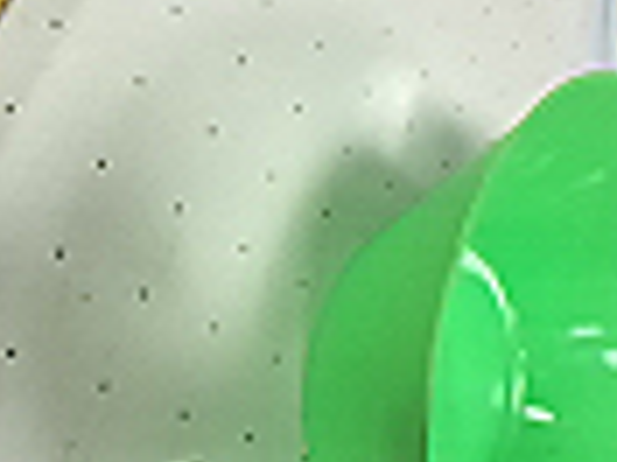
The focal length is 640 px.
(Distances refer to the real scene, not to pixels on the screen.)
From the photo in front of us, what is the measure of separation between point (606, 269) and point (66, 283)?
0.675ft

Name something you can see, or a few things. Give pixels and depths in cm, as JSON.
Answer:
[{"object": "green bowl", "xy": [543, 332], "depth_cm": 27.0}]

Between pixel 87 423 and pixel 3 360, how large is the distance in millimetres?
26

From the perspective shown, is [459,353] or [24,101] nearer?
[24,101]

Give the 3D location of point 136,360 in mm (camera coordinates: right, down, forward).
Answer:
(-44, 34, 163)

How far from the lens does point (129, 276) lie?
6.40 inches

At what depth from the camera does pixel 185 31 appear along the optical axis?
0.581 ft

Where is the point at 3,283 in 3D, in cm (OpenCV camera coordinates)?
(-6.9, 1.2, 14.2)

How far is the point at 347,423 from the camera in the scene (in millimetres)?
159

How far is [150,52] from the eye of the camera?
16.9cm

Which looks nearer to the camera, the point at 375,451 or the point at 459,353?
the point at 375,451

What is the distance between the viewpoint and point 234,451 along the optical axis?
0.183m

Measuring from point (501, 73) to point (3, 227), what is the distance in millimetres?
228

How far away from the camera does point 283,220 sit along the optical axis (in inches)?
7.80

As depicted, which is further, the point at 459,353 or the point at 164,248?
the point at 459,353

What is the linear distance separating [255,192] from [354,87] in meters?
0.059

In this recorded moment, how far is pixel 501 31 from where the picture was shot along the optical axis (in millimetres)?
293

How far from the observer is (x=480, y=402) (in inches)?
10.27
